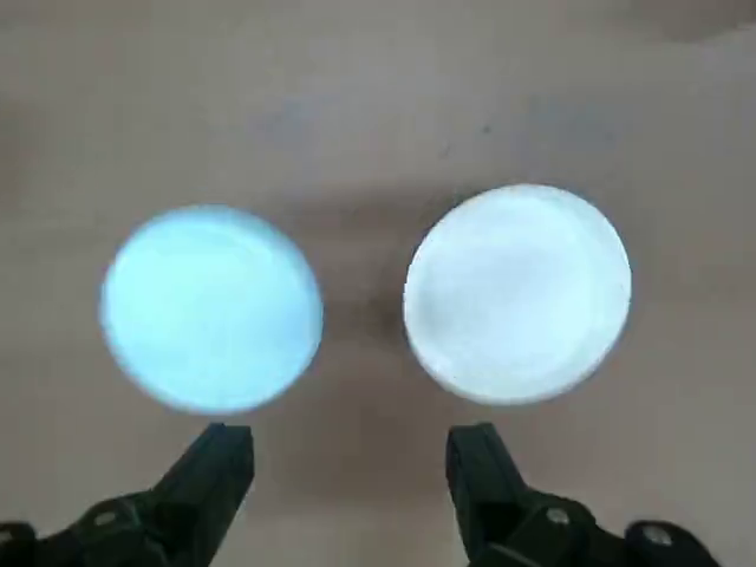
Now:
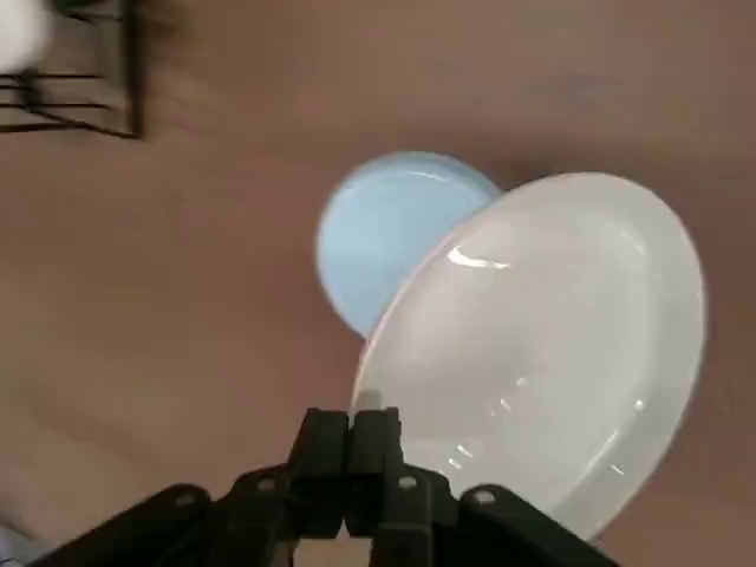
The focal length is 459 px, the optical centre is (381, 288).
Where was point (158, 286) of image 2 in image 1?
out of view
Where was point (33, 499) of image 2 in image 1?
out of view
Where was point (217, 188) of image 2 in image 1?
out of view
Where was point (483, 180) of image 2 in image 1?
[240, 217]
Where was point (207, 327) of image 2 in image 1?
[21, 461]
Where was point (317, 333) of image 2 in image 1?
[145, 421]
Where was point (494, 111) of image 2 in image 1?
[229, 155]
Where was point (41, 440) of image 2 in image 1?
out of view
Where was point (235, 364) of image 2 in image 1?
[69, 489]
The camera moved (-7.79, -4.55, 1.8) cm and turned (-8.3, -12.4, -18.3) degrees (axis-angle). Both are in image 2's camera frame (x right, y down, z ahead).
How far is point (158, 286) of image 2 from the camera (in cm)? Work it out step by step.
Match in image 1: out of view, so can't triangulate
Depth by eye ≈ 49.5 cm
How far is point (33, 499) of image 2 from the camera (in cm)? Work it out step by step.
Match in image 1: out of view, so can't triangulate
Depth by eye ≈ 76.9 cm
